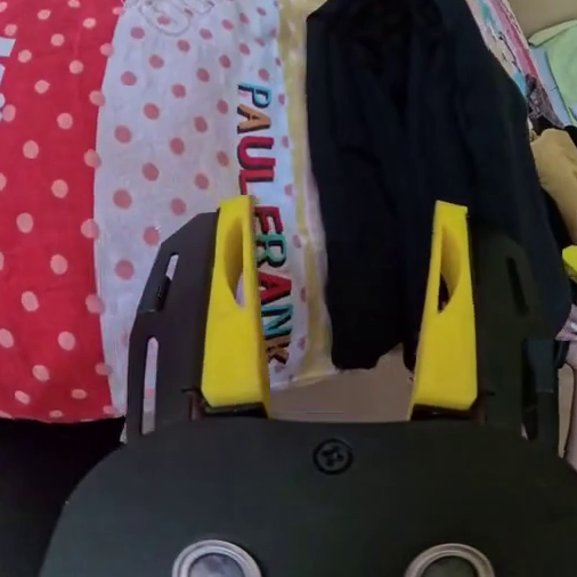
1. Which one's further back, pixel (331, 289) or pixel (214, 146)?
Pixel (331, 289) is the more distant one.
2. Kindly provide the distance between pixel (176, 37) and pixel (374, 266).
0.228m
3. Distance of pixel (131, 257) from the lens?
Maybe 0.168m.
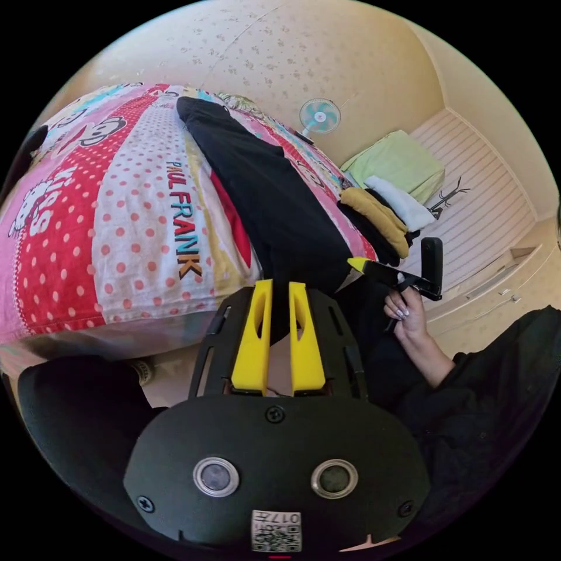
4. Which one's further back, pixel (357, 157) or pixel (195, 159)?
Pixel (357, 157) is the more distant one.
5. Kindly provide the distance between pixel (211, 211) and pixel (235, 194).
0.048m
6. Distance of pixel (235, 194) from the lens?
Maybe 0.215m.
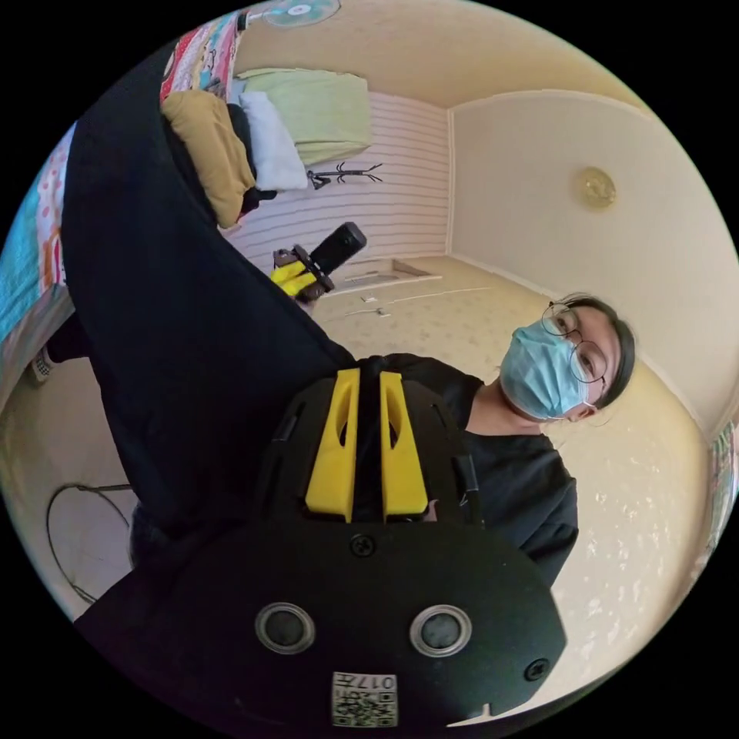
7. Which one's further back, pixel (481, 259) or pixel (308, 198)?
Pixel (481, 259) is the more distant one.
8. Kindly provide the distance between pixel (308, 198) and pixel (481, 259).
2.176m
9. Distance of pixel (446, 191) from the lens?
Maybe 2.111m.
